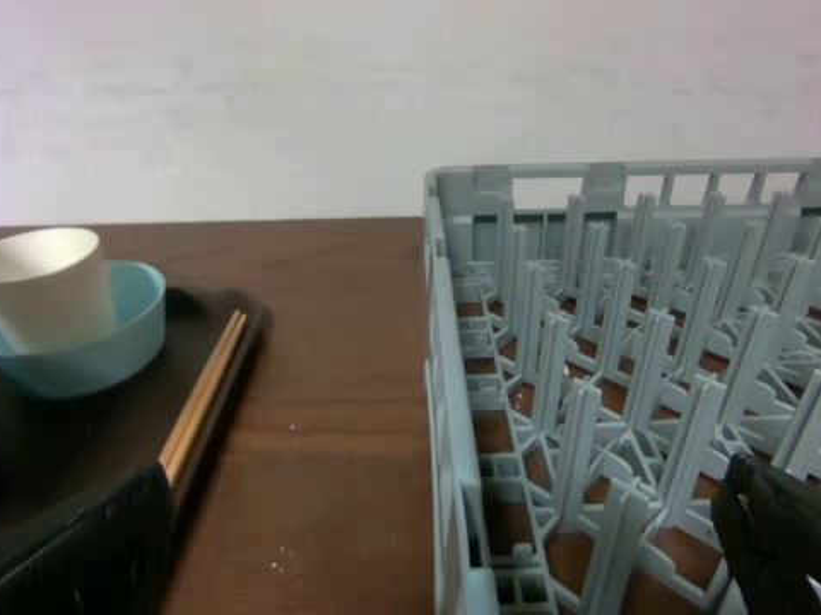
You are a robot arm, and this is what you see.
Pulling the bowl at pixel (69, 373) to centre it in the picture: is the trailing edge its right or left side?
1. left 2. right
1.
Bucketing x into two bins where bin 0 is the right half, which does the white cup fall in, column 1 or column 0?
1. column 1 2. column 0
1.
